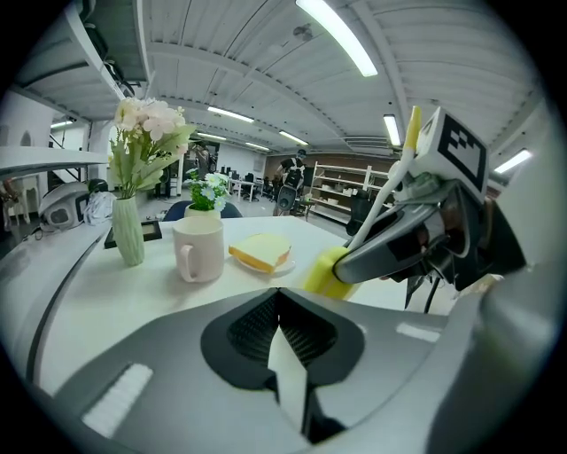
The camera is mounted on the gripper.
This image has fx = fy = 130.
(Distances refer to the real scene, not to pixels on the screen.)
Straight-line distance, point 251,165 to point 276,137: 140 centimetres.
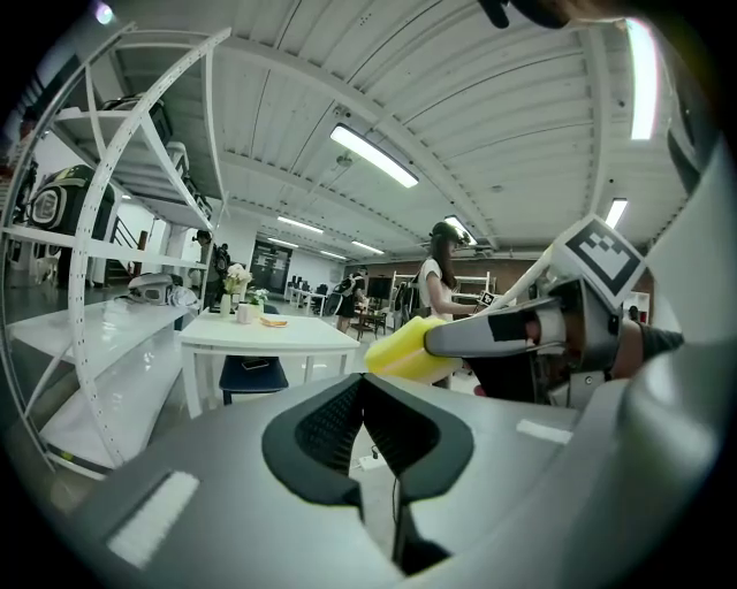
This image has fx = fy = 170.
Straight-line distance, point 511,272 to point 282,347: 477 centimetres.
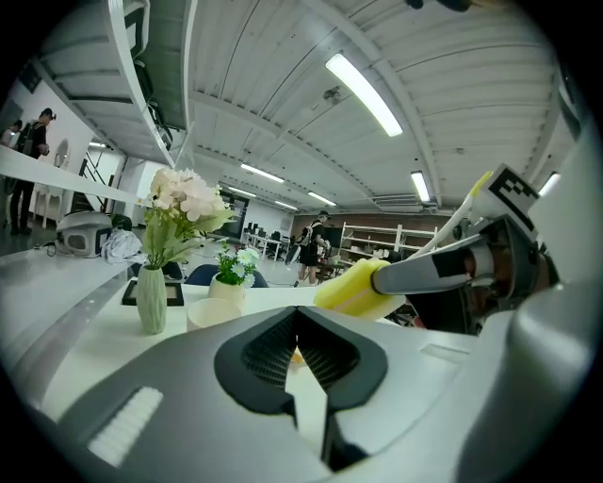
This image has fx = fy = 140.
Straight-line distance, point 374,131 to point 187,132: 253 centimetres.
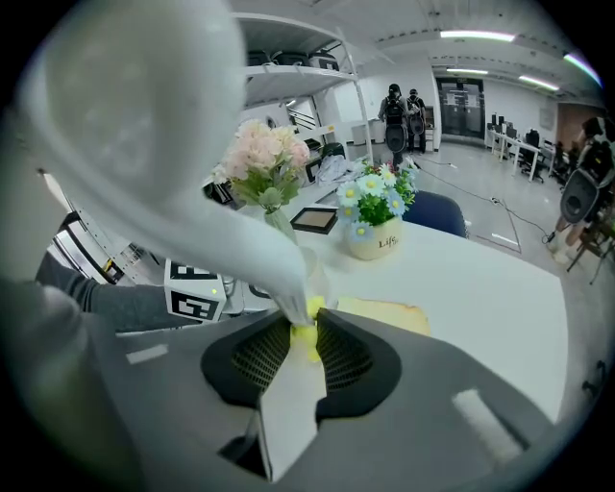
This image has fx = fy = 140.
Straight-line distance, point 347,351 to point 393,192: 21 centimetres.
